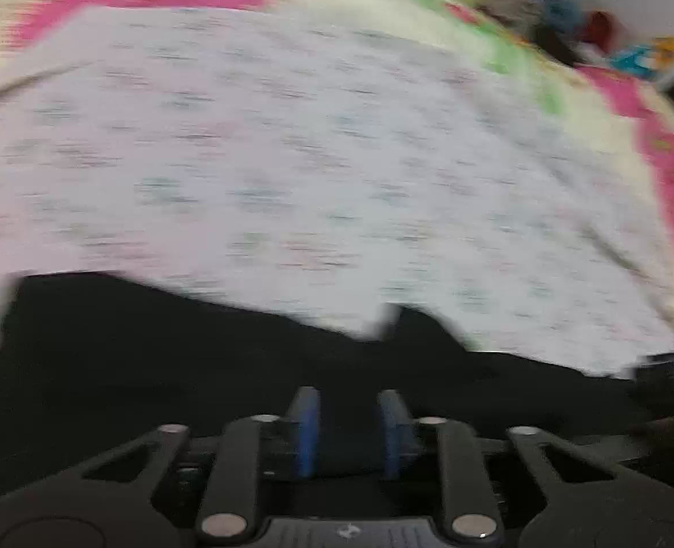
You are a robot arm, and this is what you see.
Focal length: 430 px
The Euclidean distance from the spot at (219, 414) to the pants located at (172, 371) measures 0.037 meters.
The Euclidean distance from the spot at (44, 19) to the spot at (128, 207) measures 0.295 meters.
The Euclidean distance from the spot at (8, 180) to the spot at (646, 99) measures 1.616 meters.
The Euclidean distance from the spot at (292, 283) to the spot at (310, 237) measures 0.046 meters.
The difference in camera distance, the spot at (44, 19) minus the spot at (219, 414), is 0.096 meters.
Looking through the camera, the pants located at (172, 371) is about 0.226 meters away.
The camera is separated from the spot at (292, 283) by 0.299 meters.
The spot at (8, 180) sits 0.238 meters from the camera.
